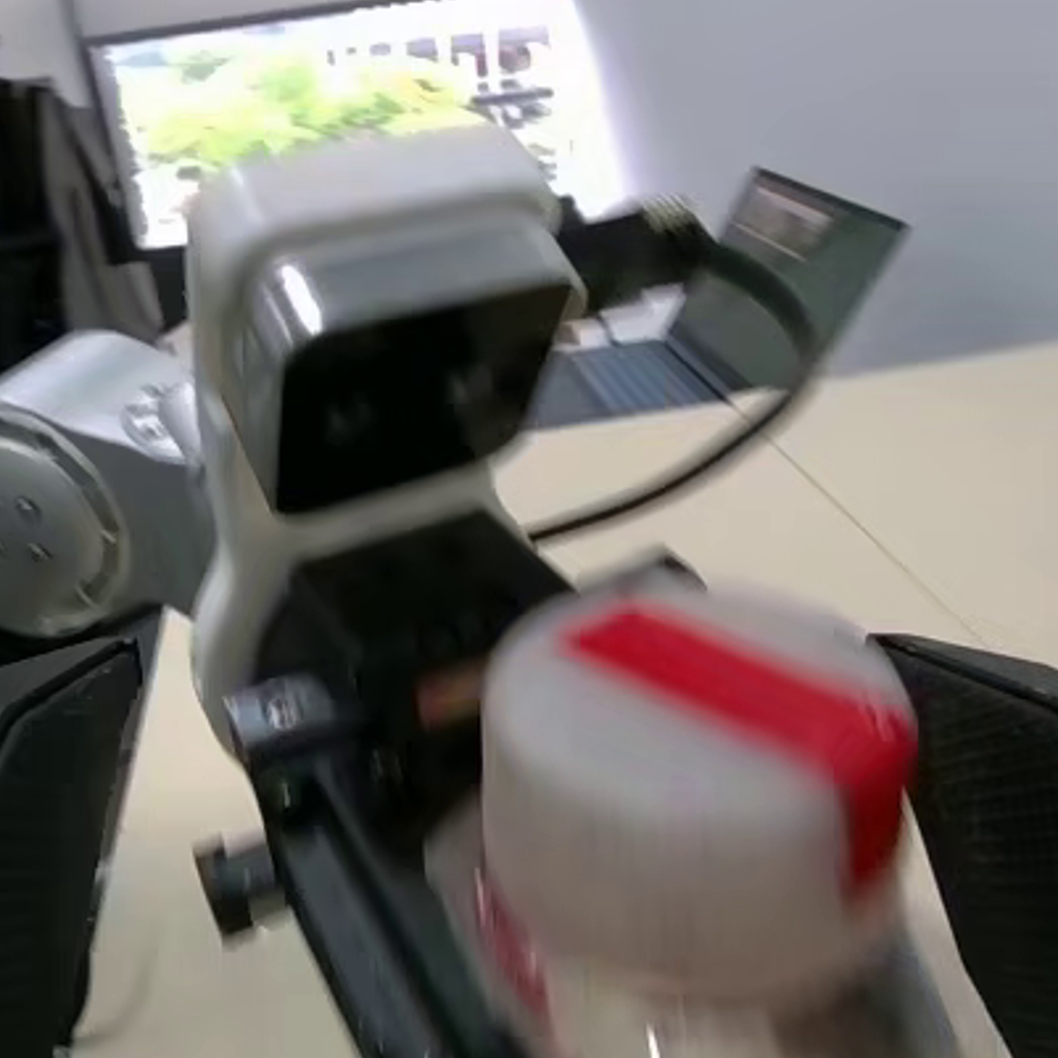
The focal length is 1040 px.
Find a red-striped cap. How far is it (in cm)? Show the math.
Pixel: (703, 755)
Endpoints: (486, 761), (899, 814)
Span in the image = √((899 - 486)² + (814 - 761)²) = 416 px
True span ≈ 3.6 cm
Distance from the camera = focal length × true span / span in the image = 1040 × 3.6 / 416 = 9.0 cm
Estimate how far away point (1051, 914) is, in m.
0.075
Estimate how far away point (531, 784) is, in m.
0.093
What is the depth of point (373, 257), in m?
0.126
